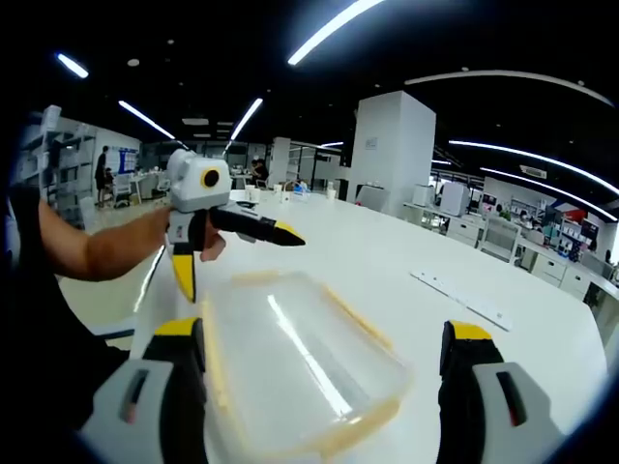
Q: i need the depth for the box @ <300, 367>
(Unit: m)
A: 0.194 meters
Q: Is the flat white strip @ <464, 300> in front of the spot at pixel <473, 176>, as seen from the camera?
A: Yes
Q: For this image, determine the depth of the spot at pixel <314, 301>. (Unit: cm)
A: 32.8 centimeters
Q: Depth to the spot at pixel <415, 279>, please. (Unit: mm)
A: 437 millimeters
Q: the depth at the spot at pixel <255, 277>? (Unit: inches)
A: 14.7 inches
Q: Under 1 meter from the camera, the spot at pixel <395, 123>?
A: No
